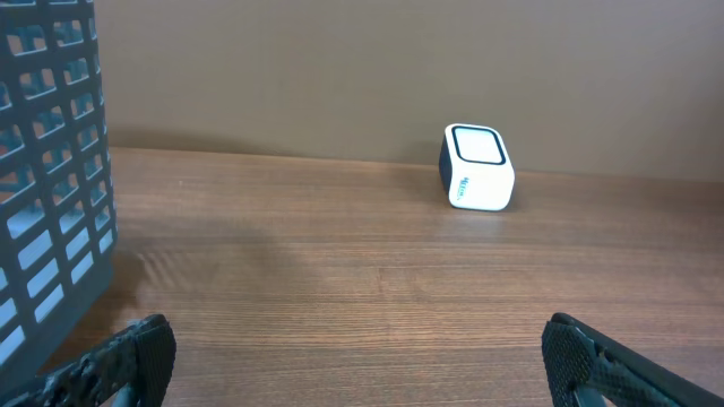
The left/right gap between the gripper fingers and the basket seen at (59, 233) measures 20.3 cm left.
The fingertips would draw level with the basket after a forward move of 13.9 cm.
